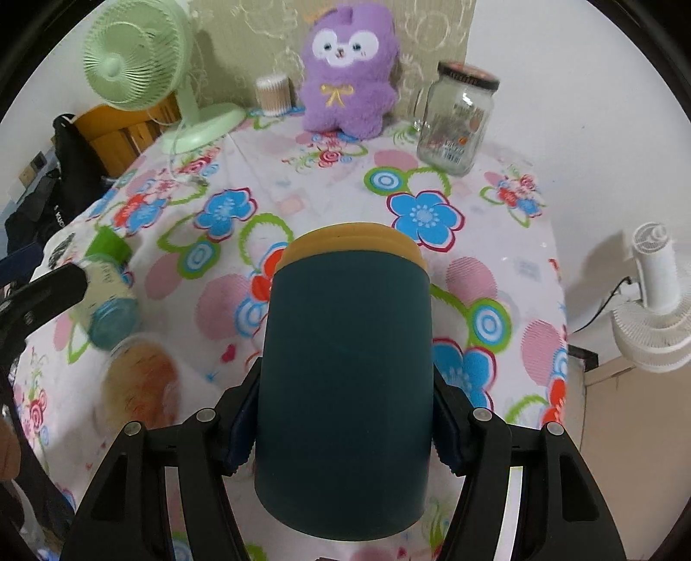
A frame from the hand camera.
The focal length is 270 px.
What distance separates the spot at [332, 473] from the camera?
Options: 0.064 meters | 0.036 meters | 0.111 meters | 0.194 meters
0.064 meters

The spot at [311, 241] vs the spot at [203, 221], which is nearer the lens?
Options: the spot at [311, 241] | the spot at [203, 221]
the spot at [311, 241]

The spot at [305, 385] or the spot at [248, 495], which one's closer?
Options: the spot at [248, 495] | the spot at [305, 385]
the spot at [305, 385]

Tell me how far into the scene the spot at [455, 225] sits, measured from the camera.
Options: 0.256 meters | 0.700 meters | 0.423 meters | 1.158 meters
0.256 meters

For this image, determine the depth of the spot at [291, 409].
Options: 0.074 meters | 0.111 meters
0.074 meters

I want to know how far the spot at [291, 409] is from the spot at [311, 241].
Options: 0.056 meters | 0.118 meters
0.056 meters

